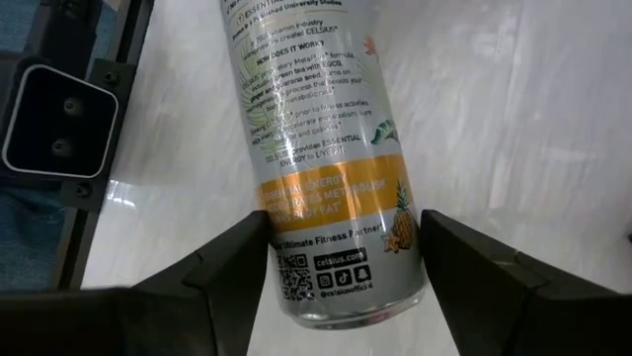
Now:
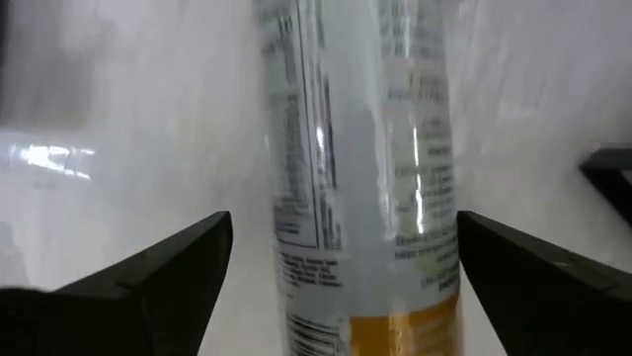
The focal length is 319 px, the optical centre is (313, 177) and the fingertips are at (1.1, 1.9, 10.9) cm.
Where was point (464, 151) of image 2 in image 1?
[503, 202]
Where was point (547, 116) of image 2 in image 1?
[599, 167]
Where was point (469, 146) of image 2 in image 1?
[509, 196]
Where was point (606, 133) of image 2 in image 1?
out of view
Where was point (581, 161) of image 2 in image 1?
[631, 230]
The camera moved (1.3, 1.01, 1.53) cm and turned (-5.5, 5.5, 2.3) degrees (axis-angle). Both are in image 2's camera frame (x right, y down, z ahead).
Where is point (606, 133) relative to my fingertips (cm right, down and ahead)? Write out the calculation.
Same point in image 1: out of view, so can't triangulate
Depth: about 13.9 cm
Right of the camera: about 13.0 cm
Down from the camera: about -1.9 cm
Offset = (right, down, depth) - fingertips = (13.0, -1.9, 13.9) - (1.1, 1.9, 10.9) = (11.9, -3.8, 3.0) cm
If I closed now, would that point be between the fingertips? no
